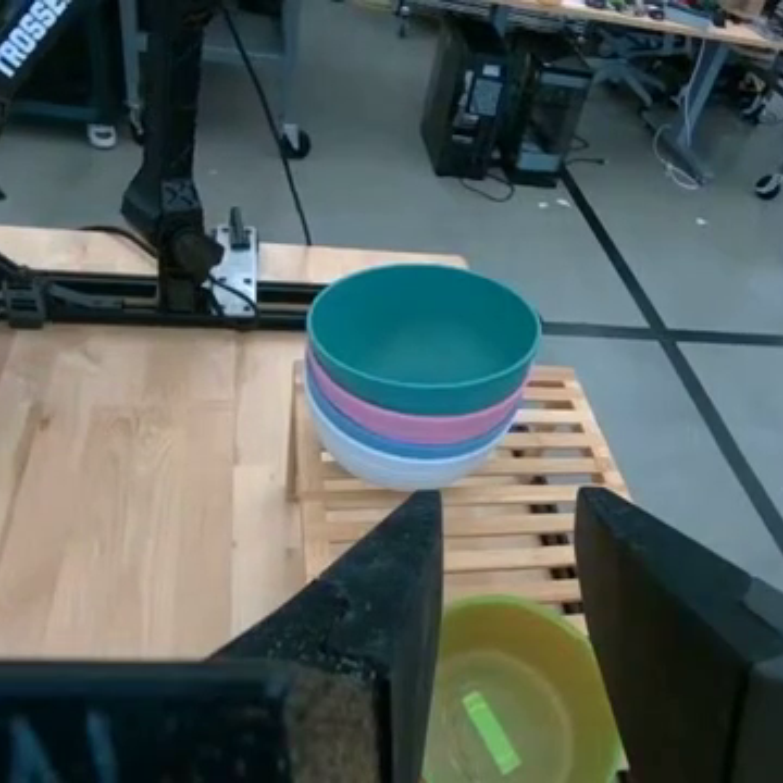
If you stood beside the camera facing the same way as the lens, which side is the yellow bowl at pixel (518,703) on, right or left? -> Right.
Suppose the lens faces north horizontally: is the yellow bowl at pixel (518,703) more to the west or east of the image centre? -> East.
